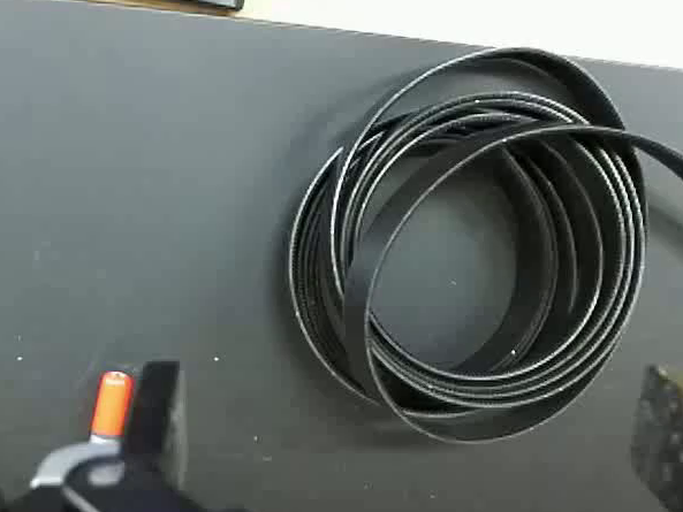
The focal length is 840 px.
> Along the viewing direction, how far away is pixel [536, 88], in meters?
0.551
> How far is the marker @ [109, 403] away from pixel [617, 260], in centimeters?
32.3
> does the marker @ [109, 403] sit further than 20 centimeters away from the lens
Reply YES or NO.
YES.
